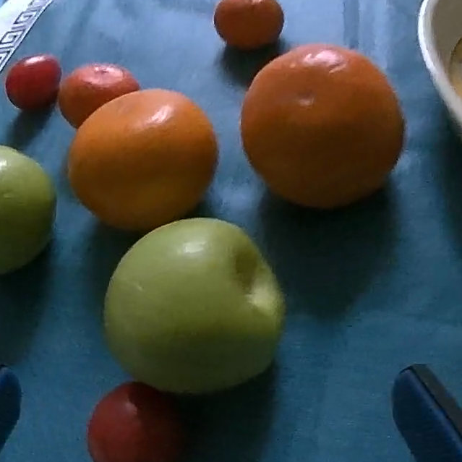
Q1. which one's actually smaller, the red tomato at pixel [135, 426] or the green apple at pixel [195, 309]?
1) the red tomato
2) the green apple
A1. 1

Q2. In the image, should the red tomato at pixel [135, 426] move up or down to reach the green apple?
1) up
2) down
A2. 1

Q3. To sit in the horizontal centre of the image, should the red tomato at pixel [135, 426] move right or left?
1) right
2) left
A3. 1

